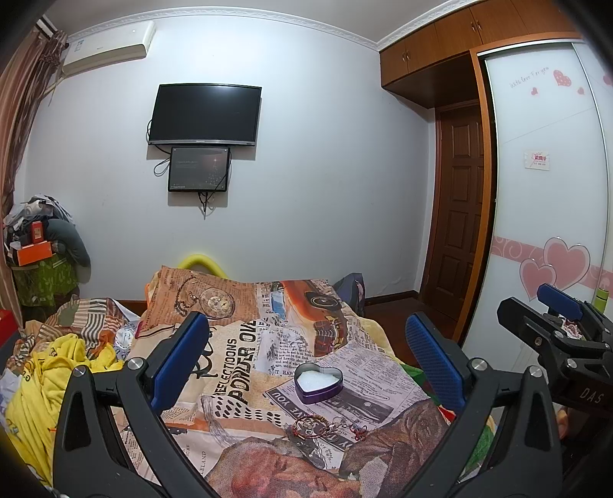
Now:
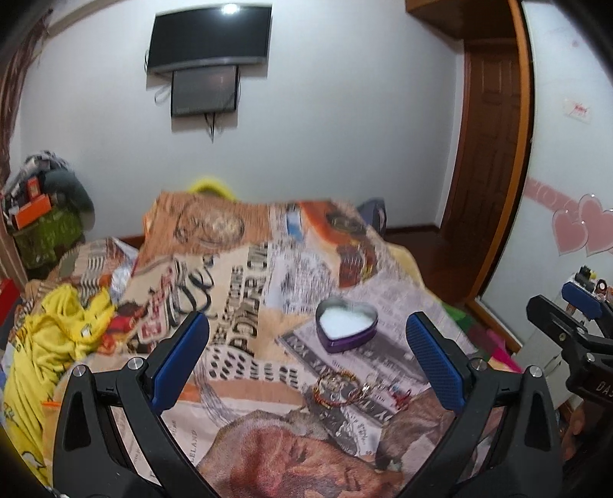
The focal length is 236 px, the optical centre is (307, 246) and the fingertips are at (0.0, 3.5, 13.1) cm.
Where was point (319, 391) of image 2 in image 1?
[297, 428]
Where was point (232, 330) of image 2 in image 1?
[230, 385]
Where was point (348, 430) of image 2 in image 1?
[318, 453]
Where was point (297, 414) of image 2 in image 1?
[280, 441]
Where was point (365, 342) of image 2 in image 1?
[333, 396]
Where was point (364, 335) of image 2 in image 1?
[332, 389]
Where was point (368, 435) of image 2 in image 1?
[333, 457]
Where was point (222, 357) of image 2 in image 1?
[223, 403]
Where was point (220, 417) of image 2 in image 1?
[224, 441]
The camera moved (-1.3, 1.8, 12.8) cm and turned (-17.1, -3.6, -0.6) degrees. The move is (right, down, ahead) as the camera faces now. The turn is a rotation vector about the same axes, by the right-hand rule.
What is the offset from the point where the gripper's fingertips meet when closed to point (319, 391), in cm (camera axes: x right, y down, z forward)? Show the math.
Same point in image 1: (297, 428)
Lens distortion: too large to triangulate
Depth ≈ 25.8 cm
Right of the camera ≈ 1.6 cm
Down from the camera ≈ 18.4 cm
From the fingertips = (right, down, depth) - fingertips = (1.6, 18.4, 25.8) - (0.0, 3.5, 13.1) = (1.6, 14.9, 12.7) cm
Is that point where the fingertips would close? no
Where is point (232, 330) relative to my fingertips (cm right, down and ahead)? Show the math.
Same point in image 1: (230, 385)
Lens distortion: too large to triangulate
Depth ≈ 31.5 cm
Right of the camera ≈ -10.8 cm
Down from the camera ≈ 12.1 cm
From the fingertips = (right, down, depth) - fingertips = (-10.8, 12.1, 31.5) - (0.0, 3.5, 13.1) = (-10.8, 8.6, 18.4) cm
Is that point where the fingertips would close? no
